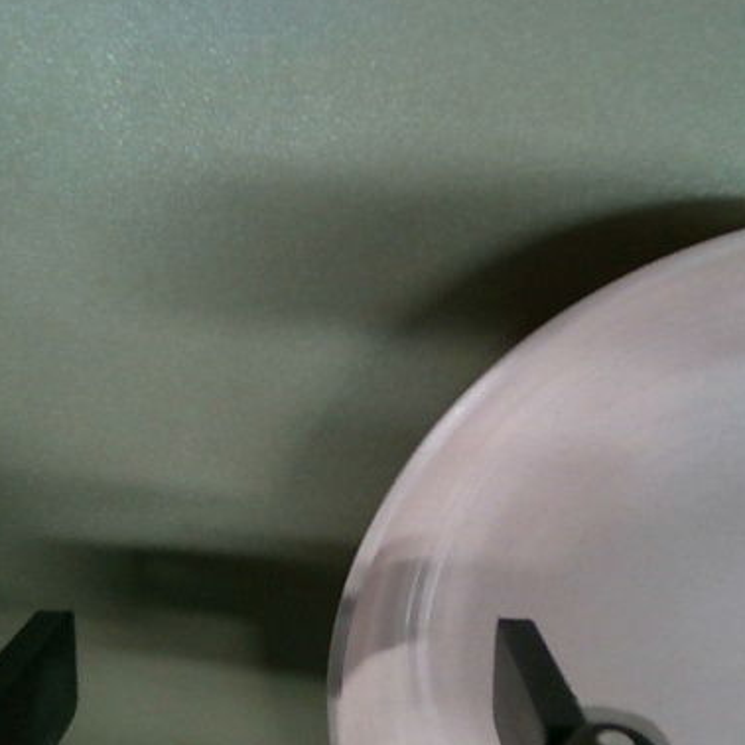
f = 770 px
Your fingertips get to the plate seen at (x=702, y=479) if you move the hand 89 millimeters right, 40 millimeters up and 1 millimeter forward.
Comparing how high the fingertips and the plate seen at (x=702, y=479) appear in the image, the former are lower.
